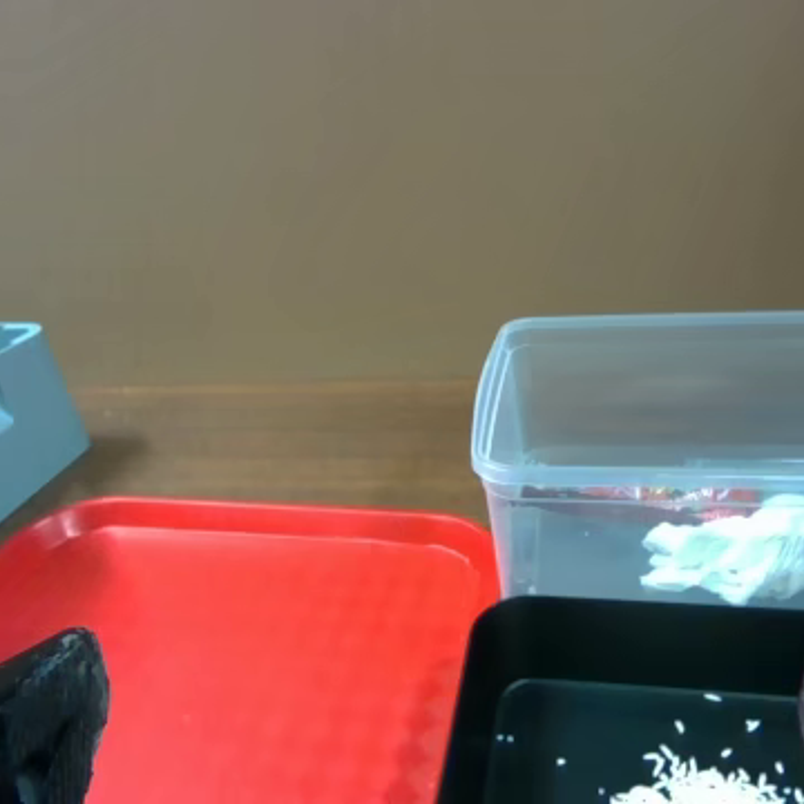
From the tips of the fingers, how far forward along the approach axis is the black tray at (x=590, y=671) in centimetres?
17.0 centimeters

Is the black tray sitting left or right of the fingertips?
Right

